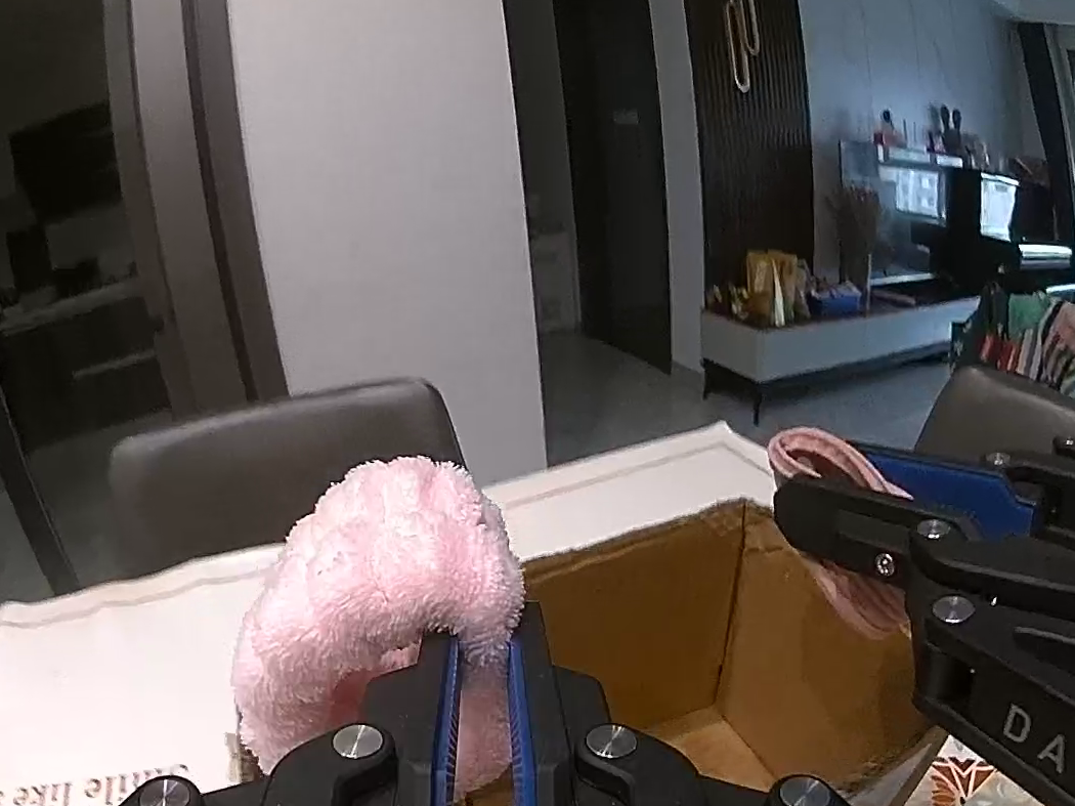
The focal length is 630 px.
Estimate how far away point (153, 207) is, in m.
1.27
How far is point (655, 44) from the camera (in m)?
2.20
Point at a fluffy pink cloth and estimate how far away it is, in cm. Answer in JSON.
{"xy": [400, 552], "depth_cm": 11.0}
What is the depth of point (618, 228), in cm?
301.9
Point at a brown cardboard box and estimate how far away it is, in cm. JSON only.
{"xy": [714, 644], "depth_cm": 31.0}
